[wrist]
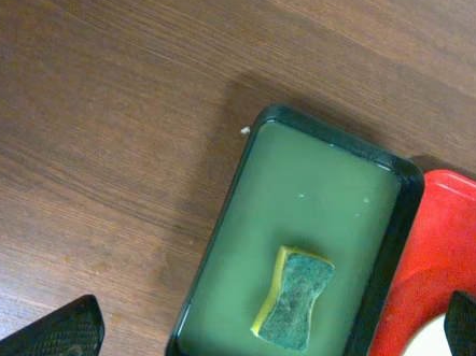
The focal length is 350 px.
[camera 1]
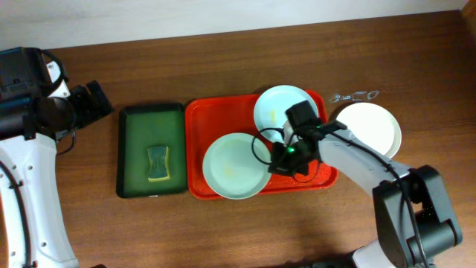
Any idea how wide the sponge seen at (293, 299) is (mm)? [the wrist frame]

47 millimeters.

